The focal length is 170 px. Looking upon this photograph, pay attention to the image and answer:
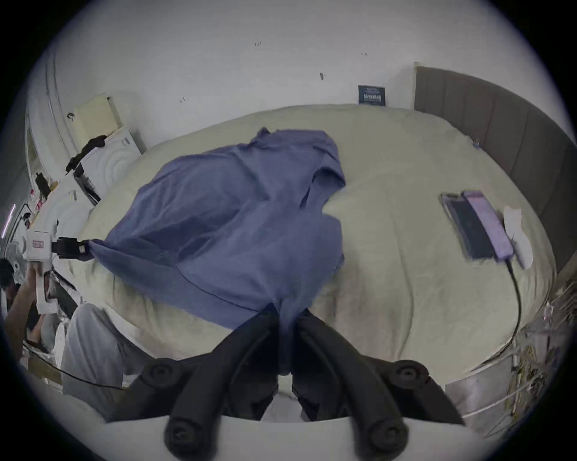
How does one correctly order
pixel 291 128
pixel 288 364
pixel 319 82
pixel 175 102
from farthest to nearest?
pixel 175 102, pixel 319 82, pixel 291 128, pixel 288 364

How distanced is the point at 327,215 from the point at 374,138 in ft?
1.09

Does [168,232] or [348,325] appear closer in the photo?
[348,325]

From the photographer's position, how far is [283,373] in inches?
3.23

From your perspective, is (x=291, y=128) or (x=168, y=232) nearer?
(x=168, y=232)

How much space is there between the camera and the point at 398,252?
19.3 cm

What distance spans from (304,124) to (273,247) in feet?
1.74

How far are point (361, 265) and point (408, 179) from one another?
0.22 meters

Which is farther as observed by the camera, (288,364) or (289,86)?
(289,86)

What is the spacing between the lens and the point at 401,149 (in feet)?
1.10

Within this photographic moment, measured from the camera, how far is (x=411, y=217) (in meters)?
0.22

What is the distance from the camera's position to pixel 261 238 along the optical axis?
0.660 feet

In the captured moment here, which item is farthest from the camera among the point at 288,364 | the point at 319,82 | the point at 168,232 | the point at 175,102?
the point at 175,102

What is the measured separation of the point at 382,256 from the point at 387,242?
25mm

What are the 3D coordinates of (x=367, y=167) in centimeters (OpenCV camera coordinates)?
(16.1, -12.9, 30.8)

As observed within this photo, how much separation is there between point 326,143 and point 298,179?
14.7 cm

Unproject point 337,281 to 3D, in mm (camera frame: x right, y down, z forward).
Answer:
(56, 58, 188)

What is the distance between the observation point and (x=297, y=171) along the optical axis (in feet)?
0.92

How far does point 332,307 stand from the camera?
0.560 feet

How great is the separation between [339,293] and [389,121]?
0.65 meters

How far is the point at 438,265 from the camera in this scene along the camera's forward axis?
0.17 metres

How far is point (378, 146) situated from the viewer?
359 mm

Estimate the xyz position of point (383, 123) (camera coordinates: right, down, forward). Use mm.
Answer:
(335, -379, 465)
